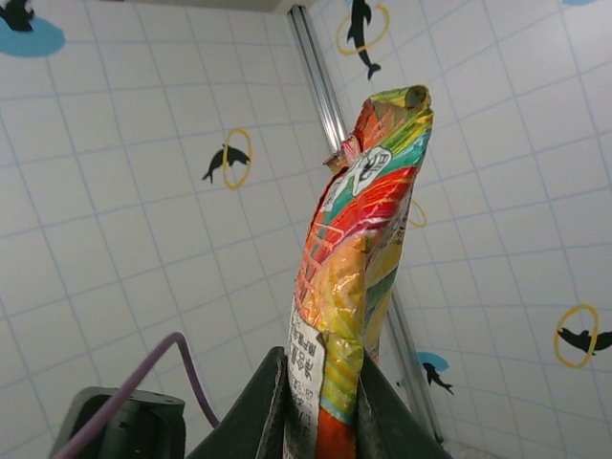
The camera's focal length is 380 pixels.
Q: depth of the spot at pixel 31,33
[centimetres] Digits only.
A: 51.0
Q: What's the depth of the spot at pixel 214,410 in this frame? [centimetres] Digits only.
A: 57.4
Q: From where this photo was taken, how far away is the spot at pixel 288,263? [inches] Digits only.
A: 27.0
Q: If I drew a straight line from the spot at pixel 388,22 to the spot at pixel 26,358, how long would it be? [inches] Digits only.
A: 28.8
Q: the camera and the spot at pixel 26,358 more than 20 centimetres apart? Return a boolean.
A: true
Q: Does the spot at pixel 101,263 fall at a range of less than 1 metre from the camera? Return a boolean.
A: true
